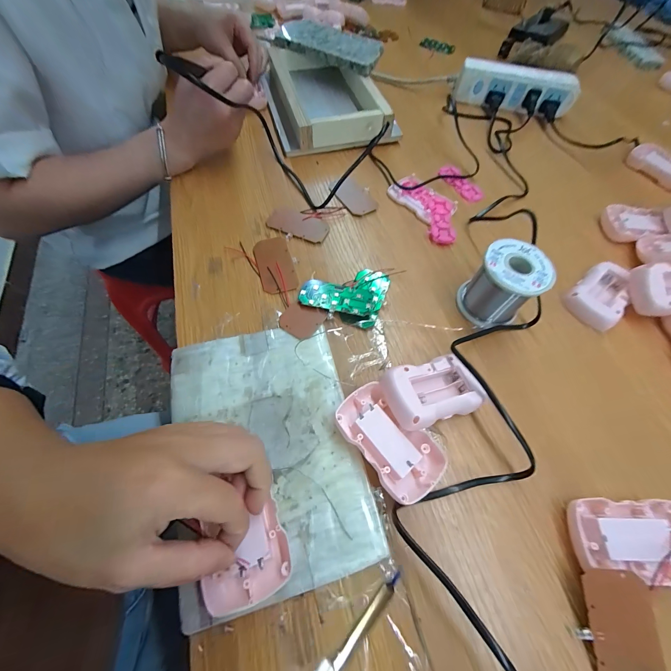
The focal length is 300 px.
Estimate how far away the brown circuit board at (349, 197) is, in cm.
39.0
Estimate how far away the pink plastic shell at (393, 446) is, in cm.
23.7
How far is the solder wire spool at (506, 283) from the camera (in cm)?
29.4
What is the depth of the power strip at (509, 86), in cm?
49.8
